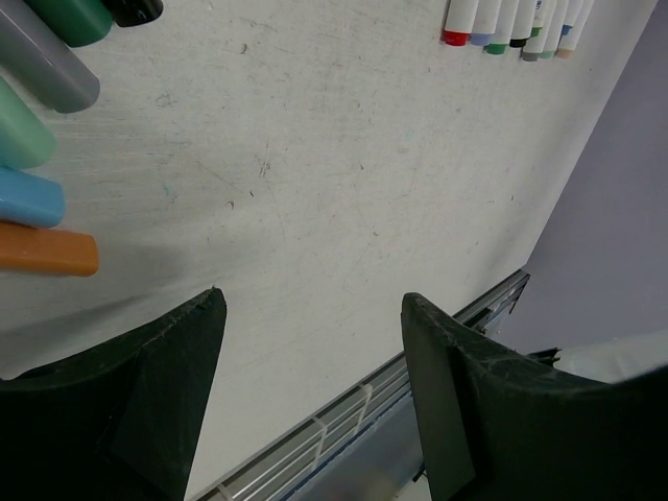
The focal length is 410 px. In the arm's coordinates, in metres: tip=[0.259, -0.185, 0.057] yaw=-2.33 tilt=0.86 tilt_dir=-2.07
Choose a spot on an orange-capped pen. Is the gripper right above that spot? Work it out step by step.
Orange-capped pen: at (28, 249)
Where the gripper would land: (235, 249)
Offset right in the image ≈ -0.065 m
Offset up in the image ≈ 0.043 m
Image right, in the arm's axes = (cos(yaw), sin(yaw)) = (cos(-2.33), sin(-2.33)) = (-0.688, -0.725)
Image up, in the arm's axes = (-sin(yaw), cos(yaw)) = (0.725, -0.688)
Move = offset right × image right + offset up × image up = -0.065 × (-0.688, -0.725) + 0.043 × (0.725, -0.688) = (0.076, 0.018) m
Goal = tip + move = (0.259, -0.185) + (0.076, 0.018) = (0.335, -0.167) m
Length of the move = √(0.076² + 0.018²) = 0.078 m
Lined up (within 0.02 m)? 0.078 ≥ 0.02, so no
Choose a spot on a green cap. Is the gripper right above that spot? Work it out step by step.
Green cap: at (497, 49)
Where the gripper would land: (235, 249)
Offset right in the image ≈ 0.195 m
Offset up in the image ≈ 0.046 m
Image right, in the arm's axes = (cos(yaw), sin(yaw)) = (cos(-2.33), sin(-2.33)) = (-0.688, -0.725)
Image up, in the arm's axes = (-sin(yaw), cos(yaw)) = (0.725, -0.688)
Move = offset right × image right + offset up × image up = 0.195 × (-0.688, -0.725) + 0.046 × (0.725, -0.688) = (-0.101, -0.173) m
Goal = tip + move = (0.259, -0.185) + (-0.101, -0.173) = (0.158, -0.358) m
Length of the move = √((-0.101)² + (-0.173)²) = 0.200 m
Lined up (within 0.02 m)? 0.200 ≥ 0.02, so no
